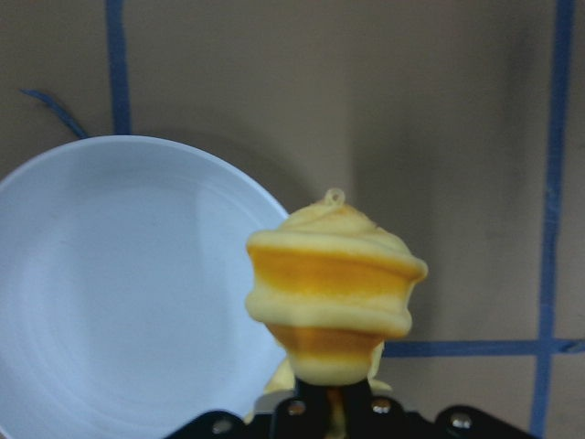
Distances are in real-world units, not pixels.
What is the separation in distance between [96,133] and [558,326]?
0.964 feet

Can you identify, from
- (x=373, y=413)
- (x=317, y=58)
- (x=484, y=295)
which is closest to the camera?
(x=373, y=413)

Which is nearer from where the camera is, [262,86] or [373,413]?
[373,413]

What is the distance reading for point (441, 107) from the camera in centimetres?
23.6

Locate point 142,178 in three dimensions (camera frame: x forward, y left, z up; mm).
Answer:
(236, 85, 23)

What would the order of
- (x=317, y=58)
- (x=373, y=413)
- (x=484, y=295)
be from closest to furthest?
(x=373, y=413) < (x=317, y=58) < (x=484, y=295)

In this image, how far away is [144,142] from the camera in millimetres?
212

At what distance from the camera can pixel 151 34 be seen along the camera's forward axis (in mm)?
228

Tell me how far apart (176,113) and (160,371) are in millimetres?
152

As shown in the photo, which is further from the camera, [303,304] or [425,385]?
[425,385]

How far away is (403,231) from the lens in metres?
0.247

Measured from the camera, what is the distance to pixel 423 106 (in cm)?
23.6

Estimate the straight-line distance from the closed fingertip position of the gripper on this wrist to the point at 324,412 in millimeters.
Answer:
47

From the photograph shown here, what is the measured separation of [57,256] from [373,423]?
20.9 centimetres

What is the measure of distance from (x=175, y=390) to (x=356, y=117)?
19.3 cm

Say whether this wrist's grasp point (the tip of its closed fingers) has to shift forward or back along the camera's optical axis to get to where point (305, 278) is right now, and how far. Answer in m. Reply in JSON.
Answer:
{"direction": "back", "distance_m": 0.029}

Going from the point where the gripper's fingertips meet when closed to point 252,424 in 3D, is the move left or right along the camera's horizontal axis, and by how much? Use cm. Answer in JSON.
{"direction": "left", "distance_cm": 2.3}

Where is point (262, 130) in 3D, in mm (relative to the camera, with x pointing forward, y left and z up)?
(237, 18, 50)

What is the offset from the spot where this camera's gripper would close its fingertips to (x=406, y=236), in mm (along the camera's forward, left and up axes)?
(87, -53, 48)

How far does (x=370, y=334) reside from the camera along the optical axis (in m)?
0.133

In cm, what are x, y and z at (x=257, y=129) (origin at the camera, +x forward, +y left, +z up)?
(23.7, 2.1, 5.0)

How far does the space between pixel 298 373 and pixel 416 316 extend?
0.458 ft

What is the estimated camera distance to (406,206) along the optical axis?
244mm

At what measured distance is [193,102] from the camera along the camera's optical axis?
9.22 inches

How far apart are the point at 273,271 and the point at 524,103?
0.188 metres

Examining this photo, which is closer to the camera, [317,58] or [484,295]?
[317,58]

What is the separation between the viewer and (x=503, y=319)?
256mm
